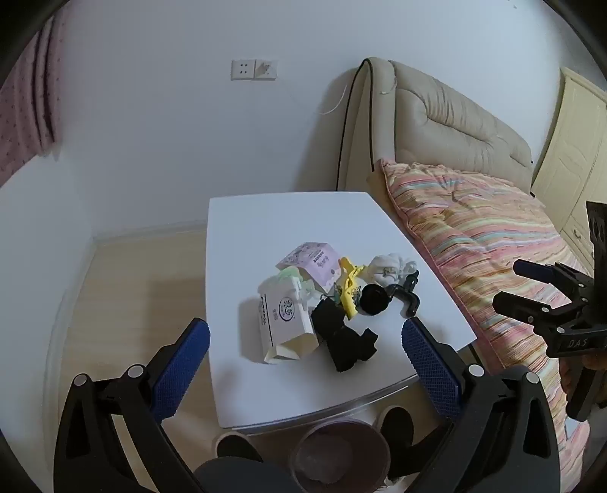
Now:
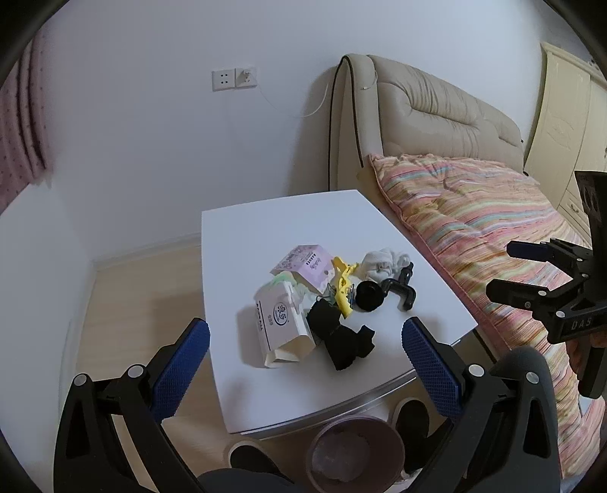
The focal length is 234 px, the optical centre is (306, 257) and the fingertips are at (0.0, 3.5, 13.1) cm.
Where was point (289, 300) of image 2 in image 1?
[297, 295]
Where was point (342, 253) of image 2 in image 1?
[350, 254]
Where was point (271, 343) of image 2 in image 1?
[274, 338]
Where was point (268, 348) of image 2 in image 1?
[270, 343]
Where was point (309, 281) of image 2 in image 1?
[315, 279]
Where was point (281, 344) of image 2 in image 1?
[285, 340]
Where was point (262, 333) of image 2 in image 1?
[265, 328]
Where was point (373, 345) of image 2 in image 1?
[375, 349]
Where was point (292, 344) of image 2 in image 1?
[295, 341]
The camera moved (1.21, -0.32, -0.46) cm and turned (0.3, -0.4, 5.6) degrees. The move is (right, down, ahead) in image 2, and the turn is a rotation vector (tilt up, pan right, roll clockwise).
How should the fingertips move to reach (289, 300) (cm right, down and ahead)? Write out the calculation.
Same point in image 1: (297, 295)
Lens distortion: small
With the camera's turn undone = (297, 295) rotated by (-0.3, 0.4, -5.6) degrees = (302, 297)
Shift in x = 302 - 289 = 13 px
Pixels from centre = 302 - 306 = -4 px
Depth = (focal length * move right - pixels from centre * move ahead) / shift = (234 * 1.21 - (-4) * (-0.46)) / 13 = (283.14 - 1.84) / 13 = 281.3 / 13 = 21.6 cm
Right of the camera = (x - centre x) * depth / focal length = (289 - 306) * 21.6 / 234 = -1.6 cm
Down from the camera = (y - centre y) * depth / focal length = (300 - 257) * 21.6 / 234 = 4.0 cm
Offset = (right, down, depth) - fingertips = (-1.6, 4.0, 21.6) - (0.0, 3.5, 13.1) = (-1.6, 0.5, 8.5) cm
Would closing now pinch that exact spot? no
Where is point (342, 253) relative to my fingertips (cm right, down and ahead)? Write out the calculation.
Same point in image 1: (350, 254)
Lens distortion: small
With the camera's turn undone = (350, 254) rotated by (-0.3, 0.4, -5.6) degrees = (351, 251)
Shift in x = 351 - 342 = 9 px, too small to triangulate
Estimated depth ~ 35.8 cm
Right of the camera = (x - centre x) * depth / focal length = (342 - 306) * 35.8 / 234 = 5.5 cm
Down from the camera = (y - centre y) * depth / focal length = (253 - 257) * 35.8 / 234 = -0.6 cm
Offset = (right, down, depth) - fingertips = (5.5, -0.6, 35.8) - (0.0, 3.5, 13.1) = (5.5, -4.1, 22.7) cm
Would closing now pinch that exact spot? no
